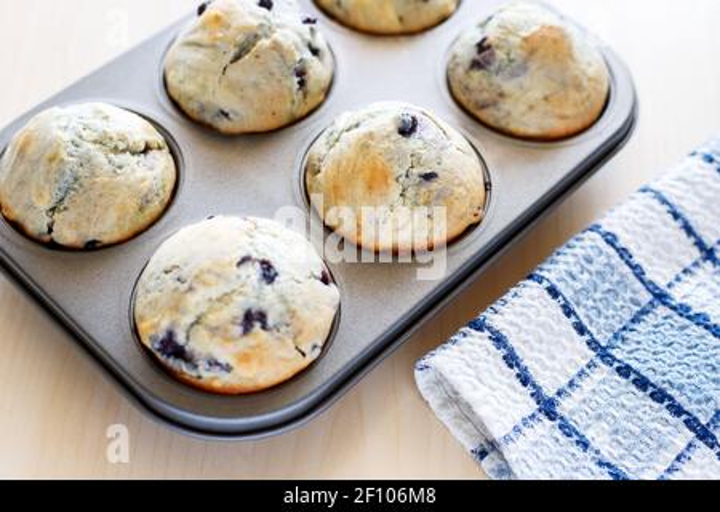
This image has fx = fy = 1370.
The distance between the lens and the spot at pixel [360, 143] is 506 millimetres.
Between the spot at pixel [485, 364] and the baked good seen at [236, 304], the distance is 91 millimetres.
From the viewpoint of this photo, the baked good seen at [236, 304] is 467 millimetres away.
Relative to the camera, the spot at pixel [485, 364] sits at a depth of 483 millimetres.
